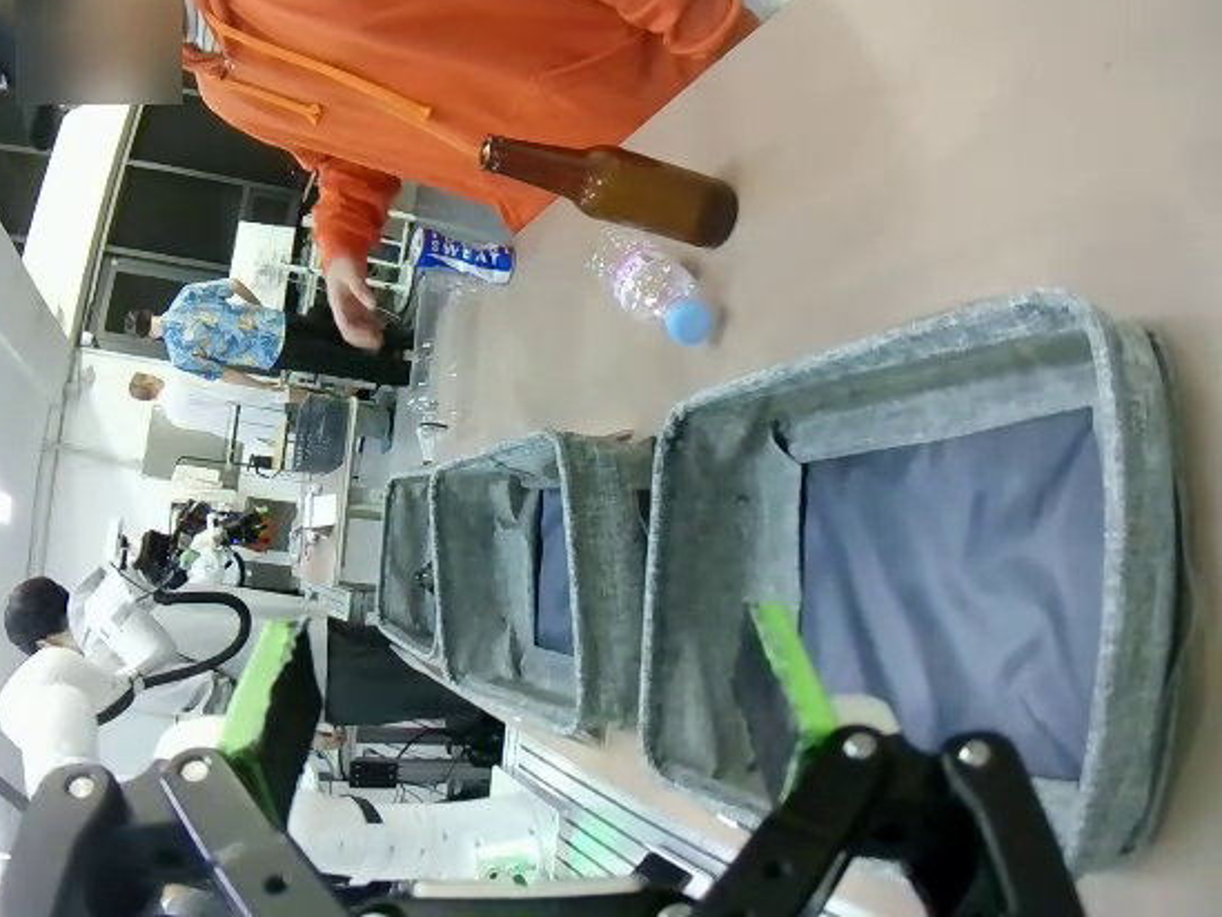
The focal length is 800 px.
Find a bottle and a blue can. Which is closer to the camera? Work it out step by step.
Bottle: at (626, 188), depth ≈ 54.1 cm
Blue can: at (432, 250), depth ≈ 102.4 cm
Comparison: 54.1 < 102.4
Answer: bottle
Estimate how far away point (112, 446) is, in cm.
528.4
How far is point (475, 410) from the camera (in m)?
1.084
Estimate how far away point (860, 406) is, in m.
0.415
